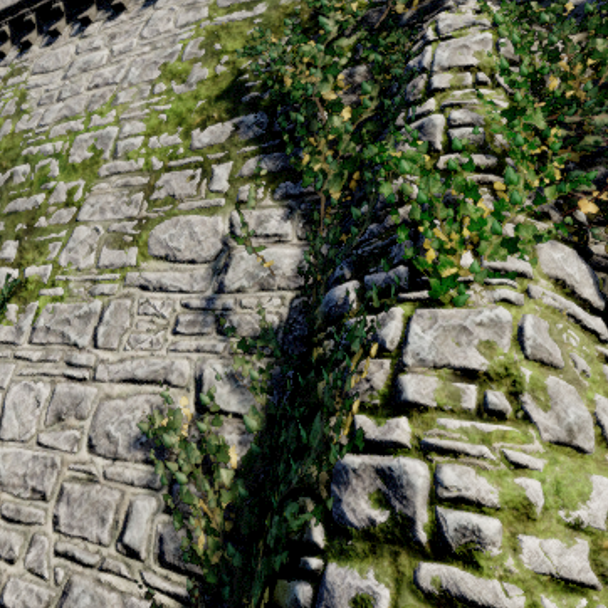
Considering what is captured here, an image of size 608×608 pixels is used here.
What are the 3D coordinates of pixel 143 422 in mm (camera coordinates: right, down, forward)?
(-1806, 1282, 5995)

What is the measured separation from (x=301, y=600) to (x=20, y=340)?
17.9 feet

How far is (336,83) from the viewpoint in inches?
276

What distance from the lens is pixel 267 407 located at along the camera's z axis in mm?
5581

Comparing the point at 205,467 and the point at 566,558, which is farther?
the point at 205,467

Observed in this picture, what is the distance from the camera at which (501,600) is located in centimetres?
345

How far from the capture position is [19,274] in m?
7.74

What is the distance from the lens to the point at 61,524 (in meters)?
5.96

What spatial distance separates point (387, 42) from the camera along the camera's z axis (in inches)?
266

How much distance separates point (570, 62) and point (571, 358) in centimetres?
297

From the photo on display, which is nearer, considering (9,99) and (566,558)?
(566,558)

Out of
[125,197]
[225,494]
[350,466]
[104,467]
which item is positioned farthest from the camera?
[125,197]

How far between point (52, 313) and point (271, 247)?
3457 millimetres

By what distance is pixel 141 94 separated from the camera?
8701mm

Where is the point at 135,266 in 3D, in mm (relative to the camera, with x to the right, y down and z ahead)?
(-2327, -528, 7097)

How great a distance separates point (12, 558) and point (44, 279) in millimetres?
3669

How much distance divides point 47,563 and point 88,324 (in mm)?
2728

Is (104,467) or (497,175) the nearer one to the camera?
(497,175)

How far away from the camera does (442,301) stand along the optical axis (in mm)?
4349

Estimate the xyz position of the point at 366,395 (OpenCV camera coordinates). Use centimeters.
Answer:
(42, 64, 423)

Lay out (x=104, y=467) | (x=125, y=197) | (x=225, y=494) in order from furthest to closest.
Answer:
1. (x=125, y=197)
2. (x=104, y=467)
3. (x=225, y=494)

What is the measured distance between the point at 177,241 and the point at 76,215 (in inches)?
89.8

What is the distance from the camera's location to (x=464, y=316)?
13.7ft
